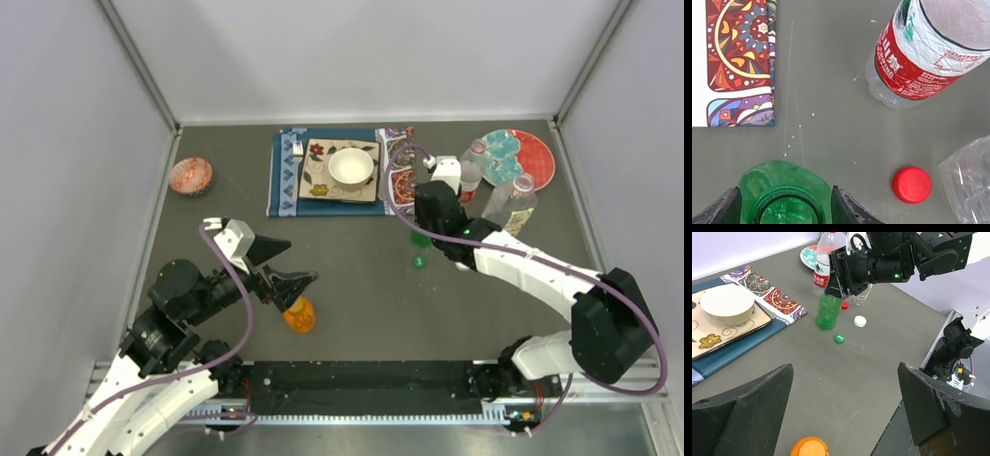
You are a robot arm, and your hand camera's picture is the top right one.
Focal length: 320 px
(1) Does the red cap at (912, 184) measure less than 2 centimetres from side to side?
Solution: No
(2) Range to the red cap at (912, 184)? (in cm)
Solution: About 26.8 centimetres
